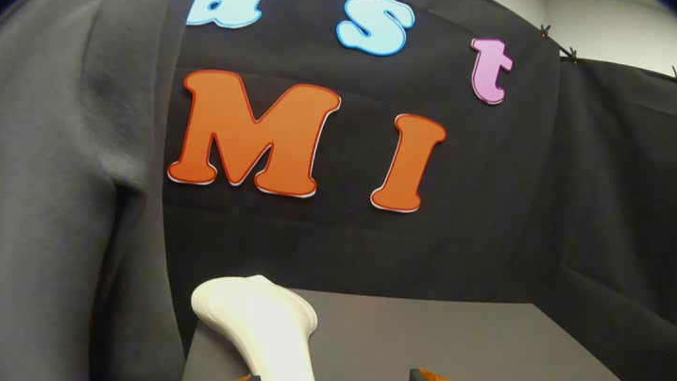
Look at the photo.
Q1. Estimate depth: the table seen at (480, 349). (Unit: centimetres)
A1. about 28.8 cm

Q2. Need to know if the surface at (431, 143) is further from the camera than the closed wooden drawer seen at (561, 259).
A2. not in frame

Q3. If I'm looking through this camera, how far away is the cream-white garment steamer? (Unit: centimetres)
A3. about 14.9 cm

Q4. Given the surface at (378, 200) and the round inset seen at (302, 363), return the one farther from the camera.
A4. not in frame

